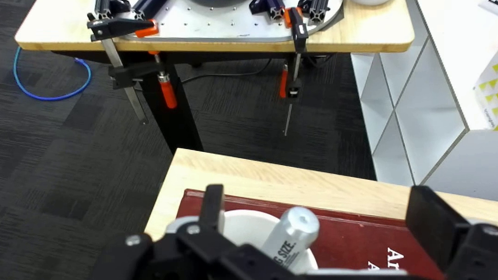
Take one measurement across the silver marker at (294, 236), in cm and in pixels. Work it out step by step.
Real span ≈ 2.0 cm
Edges: (277, 224), (309, 247)
Apparent span = √((309 − 277)² + (247 − 224)²) = 39 px
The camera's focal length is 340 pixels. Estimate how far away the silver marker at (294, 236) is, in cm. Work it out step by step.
Distance from the camera = focal length × real span ÷ apparent span = 340 × 2.0 ÷ 39 = 17.4 cm
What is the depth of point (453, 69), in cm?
79.7
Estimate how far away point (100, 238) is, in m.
1.254
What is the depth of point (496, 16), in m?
0.881
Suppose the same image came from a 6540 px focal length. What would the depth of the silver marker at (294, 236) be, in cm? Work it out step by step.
Distance from the camera = focal length × real span ÷ apparent span = 6540 × 2.0 ÷ 39 = 335.4 cm
